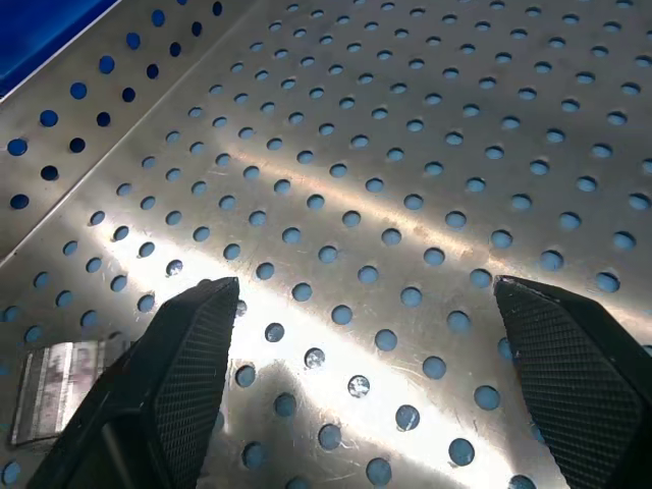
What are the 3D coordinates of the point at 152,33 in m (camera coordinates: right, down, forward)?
(-0.076, -0.095, 0.177)

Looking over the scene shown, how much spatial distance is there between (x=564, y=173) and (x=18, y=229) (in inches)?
8.32

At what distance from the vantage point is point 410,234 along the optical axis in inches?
5.47

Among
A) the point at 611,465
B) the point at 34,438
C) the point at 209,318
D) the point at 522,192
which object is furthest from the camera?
the point at 522,192

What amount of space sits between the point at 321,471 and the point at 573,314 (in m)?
0.076

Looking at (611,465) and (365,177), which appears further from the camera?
(365,177)

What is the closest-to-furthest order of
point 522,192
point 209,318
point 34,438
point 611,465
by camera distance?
1. point 611,465
2. point 209,318
3. point 34,438
4. point 522,192

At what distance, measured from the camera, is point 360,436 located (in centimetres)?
11.2

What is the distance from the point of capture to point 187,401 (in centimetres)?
6.9

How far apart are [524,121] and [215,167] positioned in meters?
0.124

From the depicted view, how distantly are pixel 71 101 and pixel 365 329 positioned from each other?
14.7cm

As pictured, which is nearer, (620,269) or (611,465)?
(611,465)

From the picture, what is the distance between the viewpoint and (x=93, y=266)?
15.2 cm

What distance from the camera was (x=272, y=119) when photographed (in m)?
0.175

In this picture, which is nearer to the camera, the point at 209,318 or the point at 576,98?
the point at 209,318

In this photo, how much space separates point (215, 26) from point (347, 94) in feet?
0.277

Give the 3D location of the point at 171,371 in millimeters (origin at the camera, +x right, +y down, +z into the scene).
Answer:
(-24, 20, 63)

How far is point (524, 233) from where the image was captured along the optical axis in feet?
0.436

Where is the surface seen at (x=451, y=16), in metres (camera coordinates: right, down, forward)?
(0.062, -0.109, 0.189)

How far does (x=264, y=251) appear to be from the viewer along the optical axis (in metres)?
0.145

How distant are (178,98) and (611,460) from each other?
7.92 inches

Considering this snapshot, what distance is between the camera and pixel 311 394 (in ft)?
0.391

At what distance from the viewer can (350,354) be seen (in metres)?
0.123
